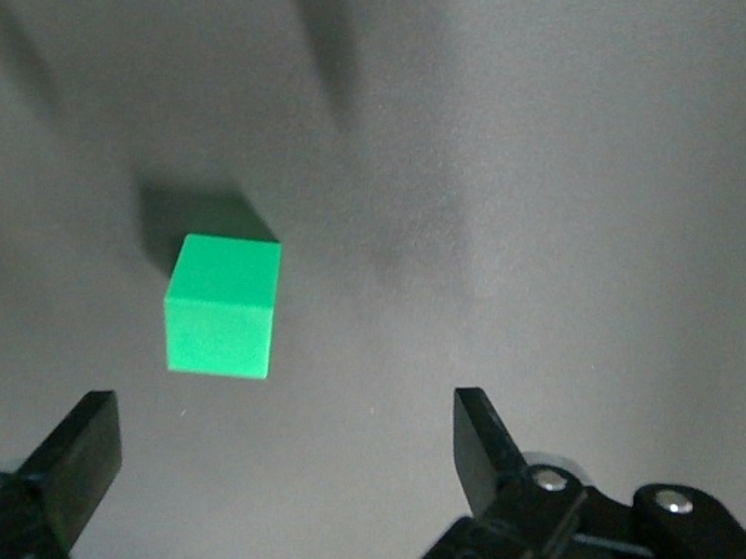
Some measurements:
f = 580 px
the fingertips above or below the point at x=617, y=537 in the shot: Above.
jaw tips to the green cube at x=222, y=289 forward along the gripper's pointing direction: 1.2 in.
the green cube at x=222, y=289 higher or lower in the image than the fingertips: Higher.
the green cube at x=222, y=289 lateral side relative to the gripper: Left.
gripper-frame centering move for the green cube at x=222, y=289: 0.9 in to the left, 1.3 in up.
